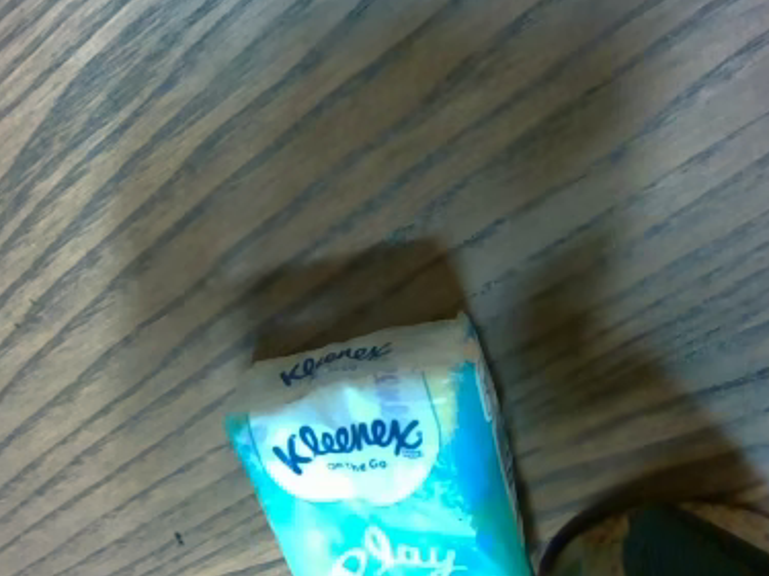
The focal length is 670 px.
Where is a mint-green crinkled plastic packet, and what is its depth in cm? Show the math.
Pixel: (363, 429)
Edges: (277, 536), (509, 477)
Apparent size = √((509 - 277)² + (536 - 477)²) = 239 px
Real size ≈ 4.9 cm
Depth = focal length × real size / apparent size = 670 × 4.9 / 239 = 13.7 cm
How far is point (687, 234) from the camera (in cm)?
13.1
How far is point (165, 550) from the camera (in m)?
0.19
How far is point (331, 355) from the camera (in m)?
0.14
